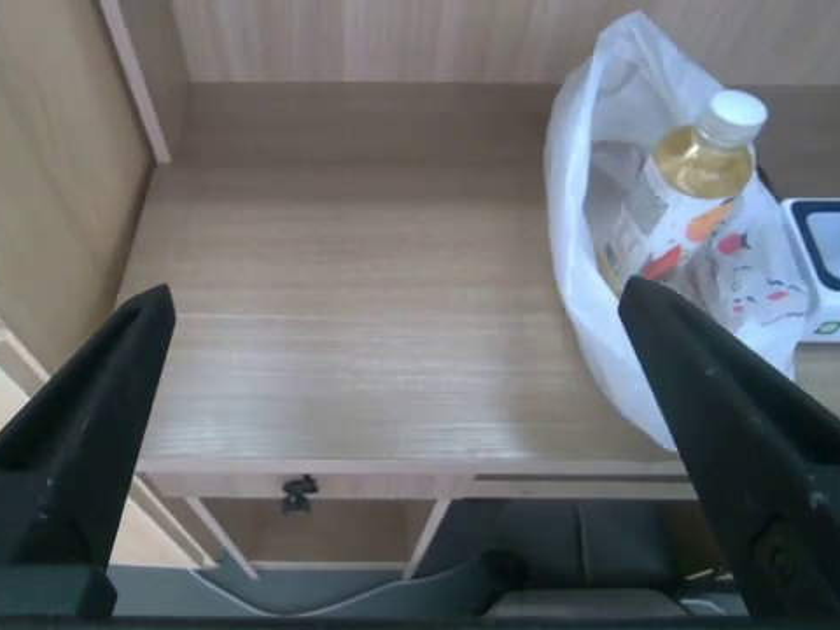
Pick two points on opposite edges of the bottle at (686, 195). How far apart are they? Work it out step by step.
True span ~ 7.3 cm
Edges: (648, 158), (717, 225)
Span in the image = sqrt((717 - 648)**2 + (225 - 158)**2) = 96 px
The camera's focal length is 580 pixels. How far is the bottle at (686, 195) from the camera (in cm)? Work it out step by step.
Depth = focal length * true span / span in the image = 580 * 7.3 / 96 = 44.1 cm
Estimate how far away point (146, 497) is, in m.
0.691
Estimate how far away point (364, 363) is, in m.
0.471
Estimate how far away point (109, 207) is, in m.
0.525
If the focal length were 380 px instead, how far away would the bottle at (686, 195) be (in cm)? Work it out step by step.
Depth = focal length * true span / span in the image = 380 * 7.3 / 96 = 28.9 cm
